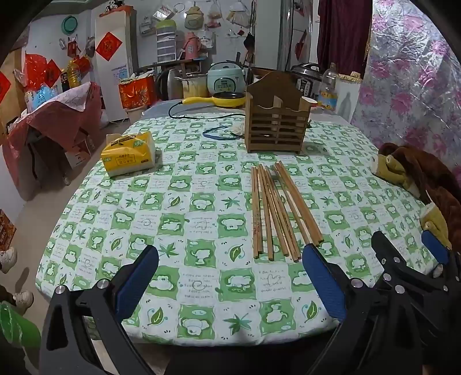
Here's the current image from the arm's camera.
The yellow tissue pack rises 7.7 centimeters from the table.
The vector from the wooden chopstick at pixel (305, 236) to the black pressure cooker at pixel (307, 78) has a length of 97.2 centimeters.
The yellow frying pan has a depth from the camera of 66.6 centimeters.
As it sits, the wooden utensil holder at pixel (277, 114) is 17.3 centimeters tall.
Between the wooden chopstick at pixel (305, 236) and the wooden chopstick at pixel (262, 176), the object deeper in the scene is the wooden chopstick at pixel (262, 176).
